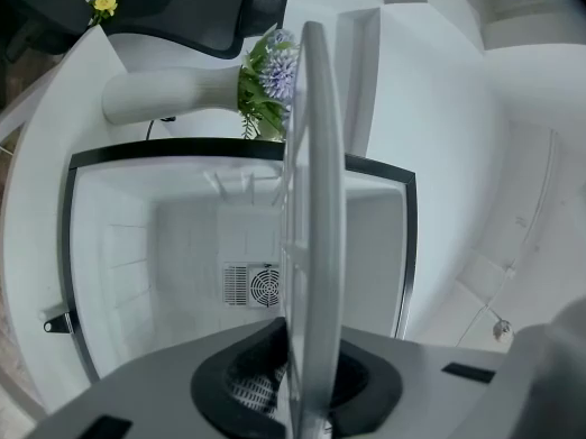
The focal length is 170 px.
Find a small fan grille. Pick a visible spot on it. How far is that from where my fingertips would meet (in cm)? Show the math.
Where the fingertips would meet: at (297, 313), depth ≈ 11.0 cm
Small fan grille: at (256, 285), depth ≈ 35.0 cm
Ahead = object depth - fingertip depth = 35.0 - 11.0 = 24.0 cm
Right of the fingertips ≈ -7.2 cm
Down from the fingertips ≈ 5.4 cm
Total distance = √(ahead² + right² + down²) = √(24.0² + (-7.2)² + 5.4²) = 25.6 cm
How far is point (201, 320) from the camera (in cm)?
32.8
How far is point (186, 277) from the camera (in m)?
0.323
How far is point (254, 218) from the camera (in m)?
0.348
